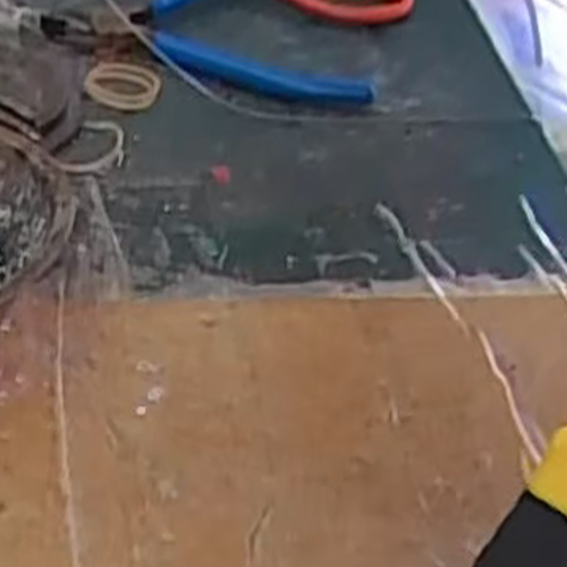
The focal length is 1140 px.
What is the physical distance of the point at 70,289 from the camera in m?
0.408

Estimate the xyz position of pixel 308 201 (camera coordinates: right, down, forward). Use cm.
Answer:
(0.9, -3.2, 47.0)

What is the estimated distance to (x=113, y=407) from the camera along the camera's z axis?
364 millimetres

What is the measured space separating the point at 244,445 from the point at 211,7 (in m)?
0.293

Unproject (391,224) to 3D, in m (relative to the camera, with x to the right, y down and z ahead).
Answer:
(0.042, -0.023, 0.462)

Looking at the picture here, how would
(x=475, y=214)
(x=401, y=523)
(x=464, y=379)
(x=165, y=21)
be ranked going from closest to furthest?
(x=401, y=523) < (x=464, y=379) < (x=475, y=214) < (x=165, y=21)

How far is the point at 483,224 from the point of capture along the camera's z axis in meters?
0.473

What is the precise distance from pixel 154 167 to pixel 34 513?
0.191 metres

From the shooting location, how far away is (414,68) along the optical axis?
55.7cm

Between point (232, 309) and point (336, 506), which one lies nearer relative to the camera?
point (336, 506)

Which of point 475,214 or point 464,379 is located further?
point 475,214

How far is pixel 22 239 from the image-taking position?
15.77 inches

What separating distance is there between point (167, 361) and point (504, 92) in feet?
0.807

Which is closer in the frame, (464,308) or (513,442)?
(513,442)

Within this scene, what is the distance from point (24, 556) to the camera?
0.311 meters

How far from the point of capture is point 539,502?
0.600 ft

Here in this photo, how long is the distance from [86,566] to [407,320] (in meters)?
0.160

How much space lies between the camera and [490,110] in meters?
0.537

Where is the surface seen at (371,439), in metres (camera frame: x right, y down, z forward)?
(0.028, 0.050, 0.367)

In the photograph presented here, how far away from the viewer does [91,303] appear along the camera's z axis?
0.401 m

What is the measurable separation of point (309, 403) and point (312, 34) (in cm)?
25.8

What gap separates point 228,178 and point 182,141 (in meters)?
0.033

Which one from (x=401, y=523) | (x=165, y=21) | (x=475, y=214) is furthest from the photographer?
(x=165, y=21)
